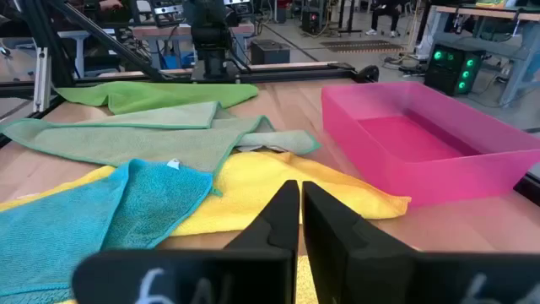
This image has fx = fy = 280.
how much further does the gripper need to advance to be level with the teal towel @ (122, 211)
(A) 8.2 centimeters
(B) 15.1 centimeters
B
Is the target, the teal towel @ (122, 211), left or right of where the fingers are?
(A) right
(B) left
B
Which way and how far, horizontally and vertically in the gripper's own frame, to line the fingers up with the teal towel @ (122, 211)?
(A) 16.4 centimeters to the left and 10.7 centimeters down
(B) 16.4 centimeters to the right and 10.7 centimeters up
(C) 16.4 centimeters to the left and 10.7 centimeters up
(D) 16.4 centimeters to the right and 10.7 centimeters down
A
